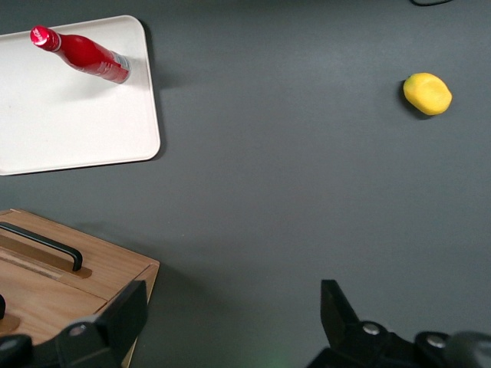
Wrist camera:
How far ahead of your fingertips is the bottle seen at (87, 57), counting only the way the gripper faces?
around 30.5 cm
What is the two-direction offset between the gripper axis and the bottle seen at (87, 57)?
left: 23.1 cm / up: 20.3 cm
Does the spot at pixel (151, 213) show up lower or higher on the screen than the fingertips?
higher
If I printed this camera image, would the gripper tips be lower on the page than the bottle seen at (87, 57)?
yes
